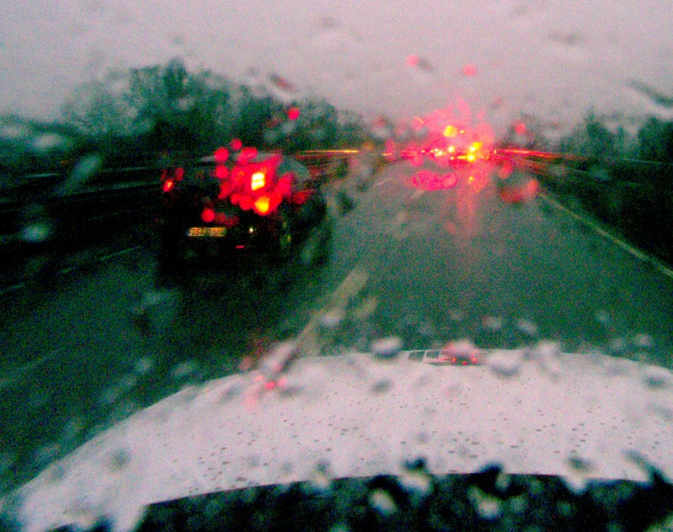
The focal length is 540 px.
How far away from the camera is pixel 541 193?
1570cm

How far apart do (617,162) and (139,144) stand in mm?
9556

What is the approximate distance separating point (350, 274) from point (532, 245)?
9.99 feet

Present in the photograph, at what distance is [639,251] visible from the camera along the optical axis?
23.8ft

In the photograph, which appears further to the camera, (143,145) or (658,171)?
(658,171)

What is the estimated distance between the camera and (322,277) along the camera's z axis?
260 inches

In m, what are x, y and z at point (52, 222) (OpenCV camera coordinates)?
(-4.00, -0.71, 8.94)

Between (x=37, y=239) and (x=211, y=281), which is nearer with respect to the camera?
(x=211, y=281)

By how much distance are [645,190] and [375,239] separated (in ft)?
16.2

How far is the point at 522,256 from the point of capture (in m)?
7.12

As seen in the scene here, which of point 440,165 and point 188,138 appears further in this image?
point 440,165

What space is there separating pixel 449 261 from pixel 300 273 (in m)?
1.87

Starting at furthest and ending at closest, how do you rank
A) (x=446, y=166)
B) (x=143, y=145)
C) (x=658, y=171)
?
1. (x=446, y=166)
2. (x=658, y=171)
3. (x=143, y=145)

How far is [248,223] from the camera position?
6.24 m

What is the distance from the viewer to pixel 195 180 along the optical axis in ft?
20.5

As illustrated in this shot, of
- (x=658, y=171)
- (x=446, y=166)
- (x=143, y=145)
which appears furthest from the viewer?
(x=446, y=166)

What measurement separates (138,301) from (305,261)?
6.51 ft

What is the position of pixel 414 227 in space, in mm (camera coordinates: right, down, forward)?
(1512, -684, 10293)

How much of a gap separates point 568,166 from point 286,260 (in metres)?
12.4

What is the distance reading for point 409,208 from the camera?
12.7 meters

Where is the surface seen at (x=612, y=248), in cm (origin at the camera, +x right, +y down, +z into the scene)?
(400, -17, 743)

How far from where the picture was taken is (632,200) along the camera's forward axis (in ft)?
33.7

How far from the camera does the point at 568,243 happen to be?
7.85 metres
